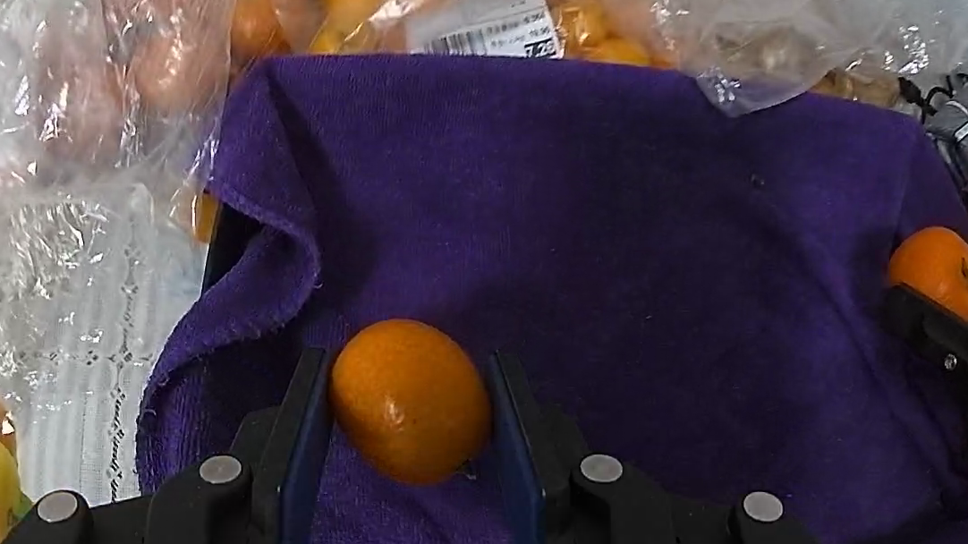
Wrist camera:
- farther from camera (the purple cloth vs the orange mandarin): purple cloth
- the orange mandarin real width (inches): 1.4
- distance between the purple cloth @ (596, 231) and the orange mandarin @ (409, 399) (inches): 4.5
